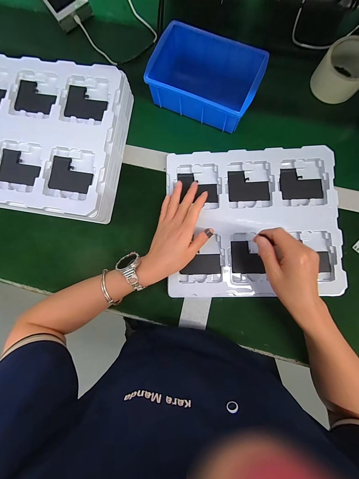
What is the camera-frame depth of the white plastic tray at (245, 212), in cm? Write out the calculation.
Opposite edges: (166, 193), (337, 194)
True span parallel to the image plane ≈ 32.8 cm
Apparent span = √((337 − 166)² + (194 − 193)²) = 171 px
Focal length ≈ 200 px
Distance = focal length × true span ÷ apparent span = 200 × 32.8 ÷ 171 = 38.4 cm
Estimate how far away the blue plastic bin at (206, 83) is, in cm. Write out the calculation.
Opposite edges: (150, 56), (255, 95)
True span parallel to the image plane ≈ 21.8 cm
Apparent span = √((255 − 150)² + (95 − 56)²) = 112 px
Distance = focal length × true span ÷ apparent span = 200 × 21.8 ÷ 112 = 38.9 cm
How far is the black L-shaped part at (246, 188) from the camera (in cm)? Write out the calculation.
Opposite edges: (228, 186), (269, 187)
True span parallel to the image plane ≈ 8.0 cm
Apparent span = √((269 − 228)² + (187 − 186)²) = 41 px
Distance = focal length × true span ÷ apparent span = 200 × 8.0 ÷ 41 = 39.0 cm
